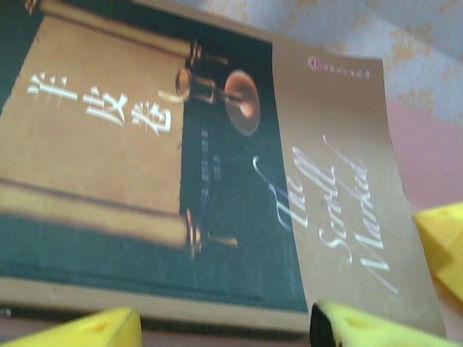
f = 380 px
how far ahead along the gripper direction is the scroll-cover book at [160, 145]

0.056 metres

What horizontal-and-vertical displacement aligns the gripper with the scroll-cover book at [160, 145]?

left: 0.024 metres; up: 0.026 metres

